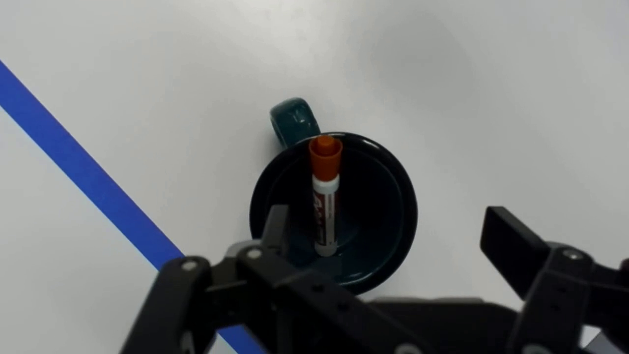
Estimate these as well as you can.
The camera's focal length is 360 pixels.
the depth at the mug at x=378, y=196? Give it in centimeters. 25.2 cm.
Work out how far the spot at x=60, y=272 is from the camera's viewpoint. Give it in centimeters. Looks like 28.7 cm.
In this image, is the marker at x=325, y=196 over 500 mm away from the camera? nope
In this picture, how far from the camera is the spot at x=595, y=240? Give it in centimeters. That's 33.5 cm.
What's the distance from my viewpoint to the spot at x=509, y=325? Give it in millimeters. Its depth is about 86 mm.
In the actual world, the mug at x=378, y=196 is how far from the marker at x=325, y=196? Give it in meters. ~0.044 m
